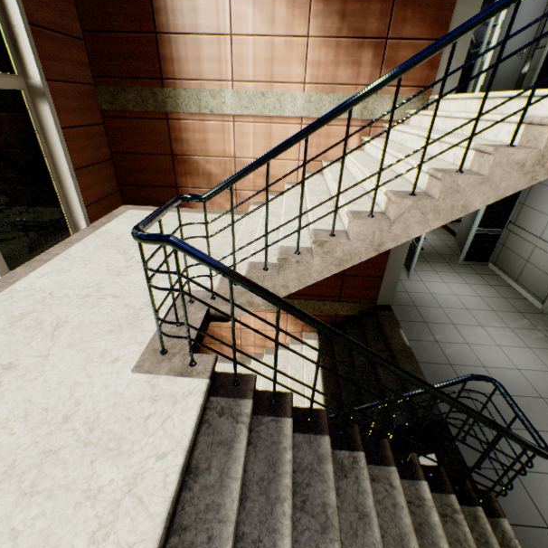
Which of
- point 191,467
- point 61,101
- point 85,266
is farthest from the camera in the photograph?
point 61,101

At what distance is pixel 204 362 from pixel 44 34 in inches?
163

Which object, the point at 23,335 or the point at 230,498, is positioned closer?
the point at 230,498

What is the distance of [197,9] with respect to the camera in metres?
3.69

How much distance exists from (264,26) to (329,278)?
3.92 metres

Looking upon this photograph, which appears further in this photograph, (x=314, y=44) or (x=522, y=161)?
(x=314, y=44)

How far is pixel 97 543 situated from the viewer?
3.92 ft

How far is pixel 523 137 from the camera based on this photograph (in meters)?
2.02

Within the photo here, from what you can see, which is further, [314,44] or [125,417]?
[314,44]

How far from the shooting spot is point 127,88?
13.6ft

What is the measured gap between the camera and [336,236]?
2340mm

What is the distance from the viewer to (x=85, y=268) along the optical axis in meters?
3.15

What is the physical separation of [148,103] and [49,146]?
1.46m

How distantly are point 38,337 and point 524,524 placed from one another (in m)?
4.63

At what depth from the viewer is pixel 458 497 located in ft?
8.56

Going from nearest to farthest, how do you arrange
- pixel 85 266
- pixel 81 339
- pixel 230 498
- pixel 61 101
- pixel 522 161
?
pixel 230 498 < pixel 522 161 < pixel 81 339 < pixel 85 266 < pixel 61 101

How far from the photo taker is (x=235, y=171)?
466 centimetres

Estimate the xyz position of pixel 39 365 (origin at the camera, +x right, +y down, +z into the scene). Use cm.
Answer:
(-162, 64, 198)

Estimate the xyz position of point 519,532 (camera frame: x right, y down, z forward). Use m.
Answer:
(2.29, 2.41, 2.69)

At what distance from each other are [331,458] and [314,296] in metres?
3.87

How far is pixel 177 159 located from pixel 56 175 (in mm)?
1651

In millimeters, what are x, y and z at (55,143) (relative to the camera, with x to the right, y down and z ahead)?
(-2708, -1618, 3579)

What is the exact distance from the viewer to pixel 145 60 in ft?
13.1
